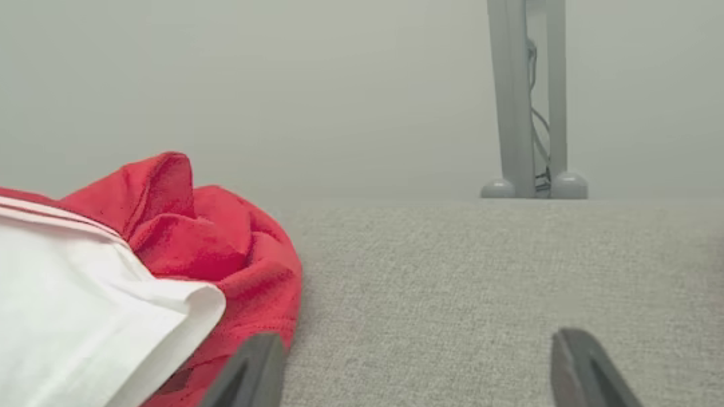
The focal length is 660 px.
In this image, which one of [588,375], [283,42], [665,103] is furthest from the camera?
[283,42]

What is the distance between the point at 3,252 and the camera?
230mm

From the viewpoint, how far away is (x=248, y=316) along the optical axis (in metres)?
0.28

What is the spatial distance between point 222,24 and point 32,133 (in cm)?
34.1

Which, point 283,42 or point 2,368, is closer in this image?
point 2,368

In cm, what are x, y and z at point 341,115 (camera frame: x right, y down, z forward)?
(-2.2, -9.6, 76.2)

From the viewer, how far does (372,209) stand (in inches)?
17.07

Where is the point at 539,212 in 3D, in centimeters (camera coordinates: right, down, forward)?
(10.6, 0.5, 39.4)

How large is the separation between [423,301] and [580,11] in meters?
0.44

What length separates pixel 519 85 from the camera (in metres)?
0.69

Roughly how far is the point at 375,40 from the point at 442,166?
15.1 centimetres

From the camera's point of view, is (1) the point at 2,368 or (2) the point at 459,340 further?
(2) the point at 459,340

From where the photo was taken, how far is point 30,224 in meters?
0.24

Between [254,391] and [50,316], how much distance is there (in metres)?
0.15

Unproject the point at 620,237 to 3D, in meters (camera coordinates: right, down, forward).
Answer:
(0.136, 0.018, 0.341)

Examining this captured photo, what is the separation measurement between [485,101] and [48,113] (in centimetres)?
56.2

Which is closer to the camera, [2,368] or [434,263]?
[2,368]

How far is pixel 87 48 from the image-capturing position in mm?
831

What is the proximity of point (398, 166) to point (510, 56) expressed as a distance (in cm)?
17.4

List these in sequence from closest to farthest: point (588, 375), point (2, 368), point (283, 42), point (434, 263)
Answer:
point (588, 375) < point (2, 368) < point (434, 263) < point (283, 42)

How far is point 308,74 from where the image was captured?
0.75 m

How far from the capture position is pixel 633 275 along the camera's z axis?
30.1cm

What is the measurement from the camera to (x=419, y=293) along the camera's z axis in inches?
12.31
